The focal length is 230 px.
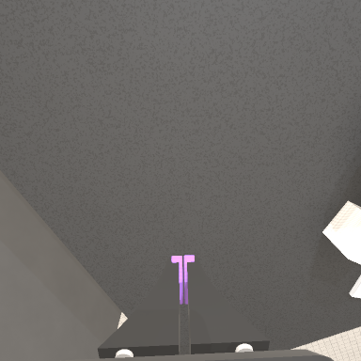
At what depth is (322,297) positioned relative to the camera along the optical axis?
268 mm

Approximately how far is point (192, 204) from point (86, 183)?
9.8cm

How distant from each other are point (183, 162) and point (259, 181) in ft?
0.239

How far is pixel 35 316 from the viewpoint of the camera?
0.351 m

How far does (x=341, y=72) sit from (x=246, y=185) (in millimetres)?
116

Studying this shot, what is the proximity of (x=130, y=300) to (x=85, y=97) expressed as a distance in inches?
8.63

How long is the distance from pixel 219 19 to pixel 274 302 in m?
0.292

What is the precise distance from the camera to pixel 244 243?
23.9cm

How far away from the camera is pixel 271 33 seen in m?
0.168

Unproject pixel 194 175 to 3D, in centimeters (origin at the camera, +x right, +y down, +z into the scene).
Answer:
(1.3, -0.5, 21.0)

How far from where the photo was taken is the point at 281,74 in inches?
7.01

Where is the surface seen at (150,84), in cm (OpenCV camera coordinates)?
(-2.4, -7.4, 18.1)

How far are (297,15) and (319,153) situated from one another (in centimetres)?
10.9

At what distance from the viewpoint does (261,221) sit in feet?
0.750

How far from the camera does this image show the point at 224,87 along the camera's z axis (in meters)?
0.182

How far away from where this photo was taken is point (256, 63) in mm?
175

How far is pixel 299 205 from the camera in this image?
0.727 ft

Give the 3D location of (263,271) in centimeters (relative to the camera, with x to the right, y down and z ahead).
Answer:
(9.1, 10.0, 25.3)
